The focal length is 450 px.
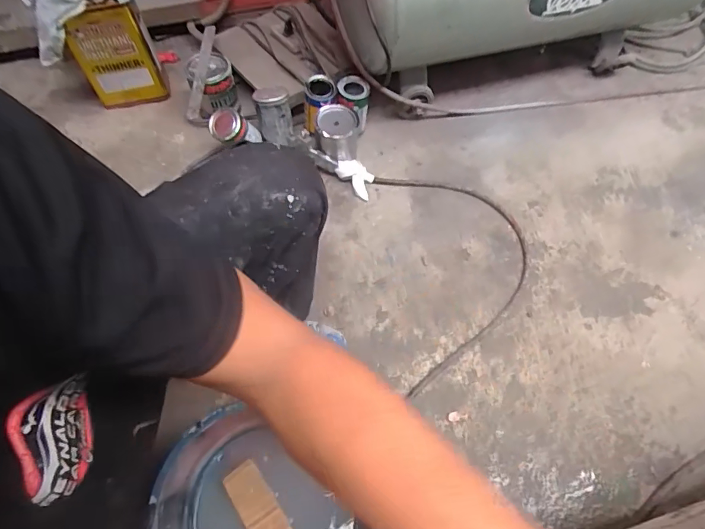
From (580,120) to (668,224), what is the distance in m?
0.35

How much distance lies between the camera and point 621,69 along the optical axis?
3.988 ft

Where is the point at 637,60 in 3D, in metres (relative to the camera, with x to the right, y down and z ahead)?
(0.763, -0.548, 1.209)

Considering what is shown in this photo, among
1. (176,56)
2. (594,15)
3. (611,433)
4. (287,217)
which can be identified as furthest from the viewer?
(176,56)

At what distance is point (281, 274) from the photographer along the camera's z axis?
49.4cm

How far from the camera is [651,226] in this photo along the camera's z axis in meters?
1.01

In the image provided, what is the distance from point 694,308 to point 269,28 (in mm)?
1133

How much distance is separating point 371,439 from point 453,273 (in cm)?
72.6

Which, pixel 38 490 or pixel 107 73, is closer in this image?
pixel 38 490

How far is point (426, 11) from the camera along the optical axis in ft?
2.82

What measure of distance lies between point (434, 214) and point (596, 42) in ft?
2.20

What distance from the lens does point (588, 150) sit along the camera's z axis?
1133mm

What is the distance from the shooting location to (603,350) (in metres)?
0.87

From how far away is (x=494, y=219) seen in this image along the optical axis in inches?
39.70

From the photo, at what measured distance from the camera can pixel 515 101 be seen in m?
1.17

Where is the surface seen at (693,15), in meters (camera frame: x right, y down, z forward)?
(1.004, -0.733, 1.327)

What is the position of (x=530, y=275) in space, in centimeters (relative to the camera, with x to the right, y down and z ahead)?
(37.1, 2.3, 94.1)

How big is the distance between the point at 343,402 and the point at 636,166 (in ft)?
3.75

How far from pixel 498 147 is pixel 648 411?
0.66m

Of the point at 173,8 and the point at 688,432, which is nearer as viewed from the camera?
the point at 688,432

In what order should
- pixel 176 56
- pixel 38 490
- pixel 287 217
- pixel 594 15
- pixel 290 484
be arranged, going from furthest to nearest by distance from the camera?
pixel 176 56, pixel 594 15, pixel 290 484, pixel 287 217, pixel 38 490

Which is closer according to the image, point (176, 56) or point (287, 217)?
point (287, 217)

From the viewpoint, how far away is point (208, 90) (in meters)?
1.01
